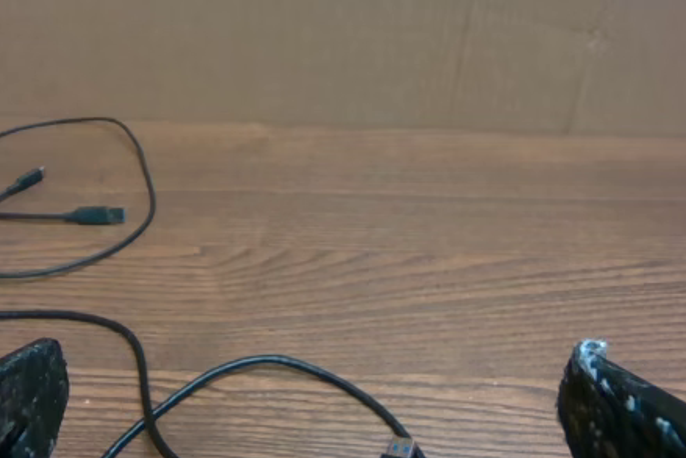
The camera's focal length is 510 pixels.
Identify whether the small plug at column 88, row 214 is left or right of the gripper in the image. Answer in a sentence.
The answer is left.
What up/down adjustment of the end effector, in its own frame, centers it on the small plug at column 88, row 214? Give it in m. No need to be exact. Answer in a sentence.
The gripper should go 0.13 metres down.
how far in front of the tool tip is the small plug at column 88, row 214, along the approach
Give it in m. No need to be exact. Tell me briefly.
Still 0.31 metres.
